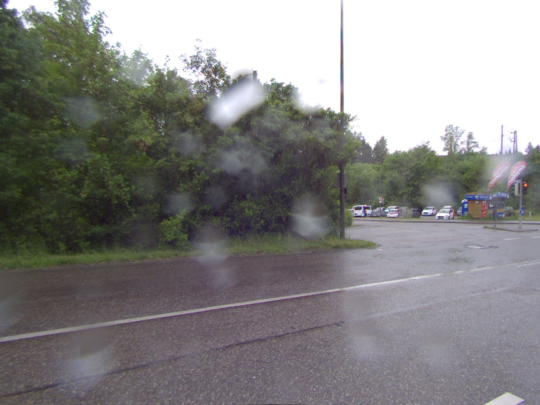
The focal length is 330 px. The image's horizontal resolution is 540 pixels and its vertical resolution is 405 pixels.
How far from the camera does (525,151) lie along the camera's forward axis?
60299mm

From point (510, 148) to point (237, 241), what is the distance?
282ft

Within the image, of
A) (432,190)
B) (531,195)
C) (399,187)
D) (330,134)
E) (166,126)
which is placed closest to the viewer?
(166,126)

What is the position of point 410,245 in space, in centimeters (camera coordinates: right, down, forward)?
(539, 158, 1265)

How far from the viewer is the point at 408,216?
41782 millimetres

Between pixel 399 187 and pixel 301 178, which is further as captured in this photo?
pixel 399 187

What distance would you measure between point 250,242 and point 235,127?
139 inches

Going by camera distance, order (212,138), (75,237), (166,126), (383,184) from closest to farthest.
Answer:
(75,237) < (166,126) < (212,138) < (383,184)

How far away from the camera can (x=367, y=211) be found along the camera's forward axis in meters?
54.5

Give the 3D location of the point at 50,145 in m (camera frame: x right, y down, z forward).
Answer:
(-5.80, -1.44, 8.91)

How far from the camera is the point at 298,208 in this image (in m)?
13.1

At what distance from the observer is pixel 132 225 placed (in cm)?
1019

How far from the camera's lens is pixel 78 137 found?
9121mm

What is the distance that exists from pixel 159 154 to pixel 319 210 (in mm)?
6355

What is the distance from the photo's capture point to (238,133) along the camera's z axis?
11.6 metres

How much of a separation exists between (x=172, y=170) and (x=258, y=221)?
317 cm

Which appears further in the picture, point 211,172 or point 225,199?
point 225,199

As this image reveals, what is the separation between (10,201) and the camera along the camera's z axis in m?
8.37

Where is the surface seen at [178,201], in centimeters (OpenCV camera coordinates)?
(-308, -2, 1119)

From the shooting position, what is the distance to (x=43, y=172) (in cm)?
1010

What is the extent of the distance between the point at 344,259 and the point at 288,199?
525cm

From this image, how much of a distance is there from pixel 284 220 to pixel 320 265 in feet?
6.96
